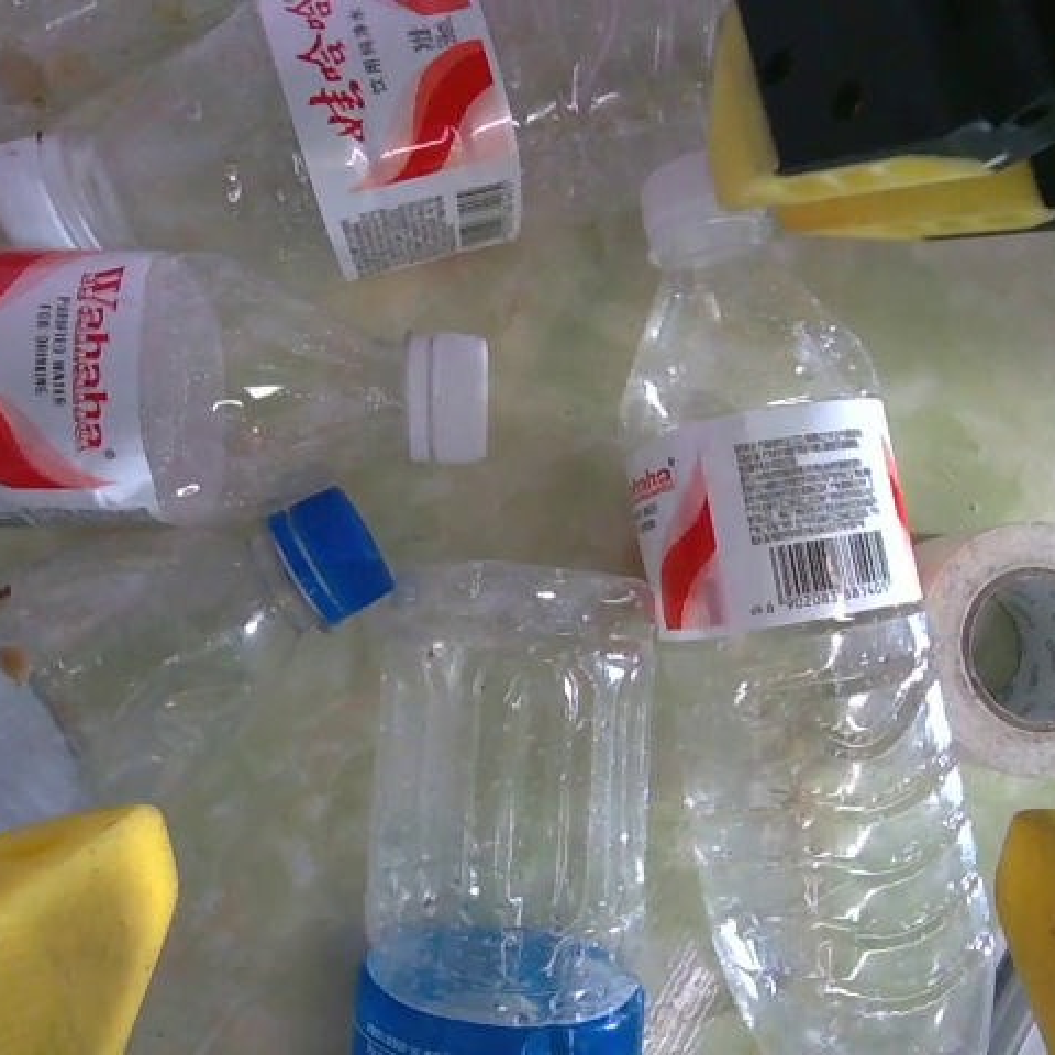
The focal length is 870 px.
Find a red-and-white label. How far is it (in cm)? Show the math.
Position in the image: (772, 552)
Endpoints: (639, 547), (900, 493)
Size in the image = sqrt((900 - 639)^2 + (547 - 493)^2) = 267 px
True size: about 6.2 cm
Distance from the camera = focal length * true size / size in the image = 870 * 6.2 / 267 = 20.2 cm
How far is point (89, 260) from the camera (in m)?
0.185
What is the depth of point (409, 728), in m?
0.202
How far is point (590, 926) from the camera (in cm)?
19.1
